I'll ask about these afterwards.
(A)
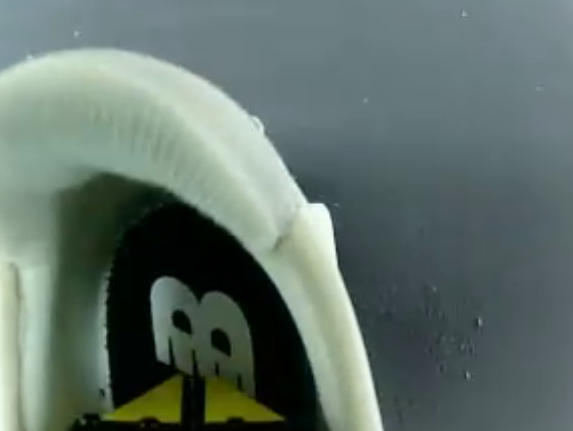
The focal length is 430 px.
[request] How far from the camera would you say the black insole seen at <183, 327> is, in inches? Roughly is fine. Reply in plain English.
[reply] Estimated at 4 in.
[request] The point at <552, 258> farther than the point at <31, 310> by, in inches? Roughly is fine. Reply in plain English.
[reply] 4 in more distance.
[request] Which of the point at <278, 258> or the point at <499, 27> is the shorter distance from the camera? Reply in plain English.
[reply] I'd say the point at <278, 258>.
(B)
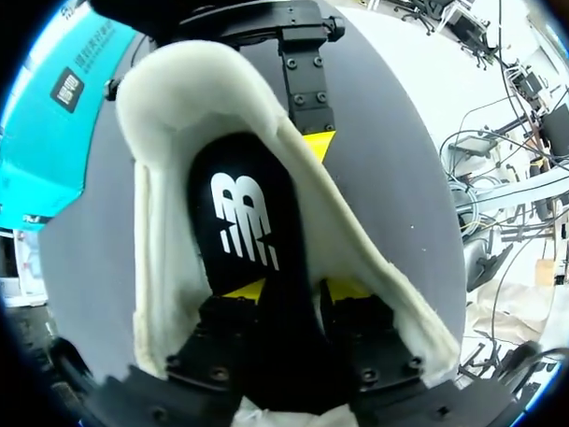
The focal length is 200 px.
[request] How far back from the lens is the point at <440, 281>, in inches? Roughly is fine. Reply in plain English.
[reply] 5 in or so.
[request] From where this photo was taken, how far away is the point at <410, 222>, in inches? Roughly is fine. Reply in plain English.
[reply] That's 6 in.
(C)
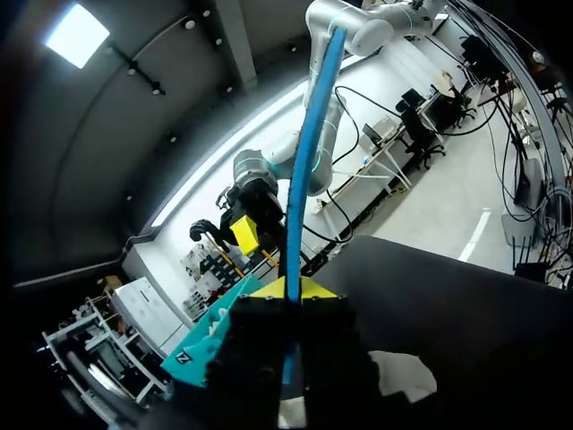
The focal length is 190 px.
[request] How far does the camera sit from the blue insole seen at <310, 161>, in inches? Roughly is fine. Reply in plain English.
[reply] Around 3 in.
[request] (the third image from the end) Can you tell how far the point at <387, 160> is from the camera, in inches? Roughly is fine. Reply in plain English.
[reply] Approximately 7 in.
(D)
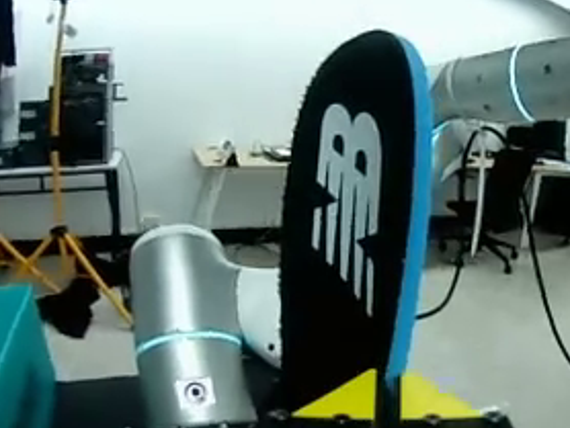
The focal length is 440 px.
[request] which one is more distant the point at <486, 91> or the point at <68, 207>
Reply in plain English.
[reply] Probably the point at <68, 207>.
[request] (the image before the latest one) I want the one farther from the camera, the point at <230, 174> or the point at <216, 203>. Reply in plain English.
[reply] I think the point at <230, 174>.
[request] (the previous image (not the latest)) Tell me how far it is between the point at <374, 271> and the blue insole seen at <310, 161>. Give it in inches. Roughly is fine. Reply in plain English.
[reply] About 15 in.
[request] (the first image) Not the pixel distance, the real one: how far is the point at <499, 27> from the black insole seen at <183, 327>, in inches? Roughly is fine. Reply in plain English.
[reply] About 8 in apart.
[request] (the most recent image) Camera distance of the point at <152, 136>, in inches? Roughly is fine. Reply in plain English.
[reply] Maybe 113 in.
